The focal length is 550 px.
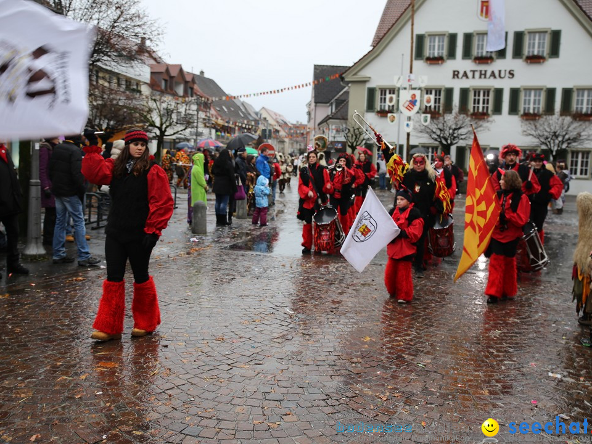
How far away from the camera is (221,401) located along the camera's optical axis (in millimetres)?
4109

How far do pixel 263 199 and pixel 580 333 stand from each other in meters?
8.79

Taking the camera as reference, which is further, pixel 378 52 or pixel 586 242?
pixel 378 52

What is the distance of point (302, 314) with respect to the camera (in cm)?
641

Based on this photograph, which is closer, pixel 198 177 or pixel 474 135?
pixel 474 135

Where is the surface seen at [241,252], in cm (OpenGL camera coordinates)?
(-100, -56, -1014)

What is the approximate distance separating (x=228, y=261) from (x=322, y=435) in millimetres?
5845

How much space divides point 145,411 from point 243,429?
742 mm

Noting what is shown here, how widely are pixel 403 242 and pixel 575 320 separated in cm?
222

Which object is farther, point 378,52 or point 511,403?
point 378,52

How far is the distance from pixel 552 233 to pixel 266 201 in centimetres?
781

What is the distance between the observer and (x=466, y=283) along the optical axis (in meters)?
8.51

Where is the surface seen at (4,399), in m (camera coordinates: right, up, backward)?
(-2.10, -1.28, -3.97)

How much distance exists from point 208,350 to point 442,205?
521cm

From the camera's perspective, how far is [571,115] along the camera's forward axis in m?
34.2

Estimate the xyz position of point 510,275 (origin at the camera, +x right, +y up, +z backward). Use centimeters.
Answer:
(293, -74, -758)

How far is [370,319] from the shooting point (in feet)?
20.9

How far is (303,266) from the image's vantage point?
30.2 ft

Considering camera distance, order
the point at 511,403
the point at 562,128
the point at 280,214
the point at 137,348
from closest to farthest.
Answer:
the point at 511,403 < the point at 137,348 < the point at 280,214 < the point at 562,128

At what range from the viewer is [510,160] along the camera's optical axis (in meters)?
8.39

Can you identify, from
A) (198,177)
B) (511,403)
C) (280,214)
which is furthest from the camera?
(280,214)

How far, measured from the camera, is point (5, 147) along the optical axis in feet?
24.5

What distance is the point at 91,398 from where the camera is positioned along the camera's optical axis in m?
4.04
